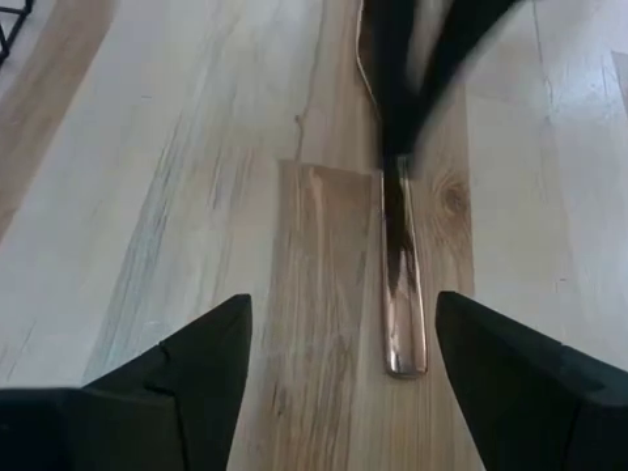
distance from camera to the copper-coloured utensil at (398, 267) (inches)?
Estimated at 6.6 inches.
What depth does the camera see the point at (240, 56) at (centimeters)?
Somewhere near 20.8 centimeters.
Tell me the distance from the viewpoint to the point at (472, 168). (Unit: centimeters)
19.6 centimeters or so.
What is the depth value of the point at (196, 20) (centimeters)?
The depth is 21.6 centimeters.
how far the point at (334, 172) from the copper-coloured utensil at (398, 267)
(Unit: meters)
It comes to 0.050 meters.
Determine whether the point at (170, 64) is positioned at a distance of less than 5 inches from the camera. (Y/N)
N
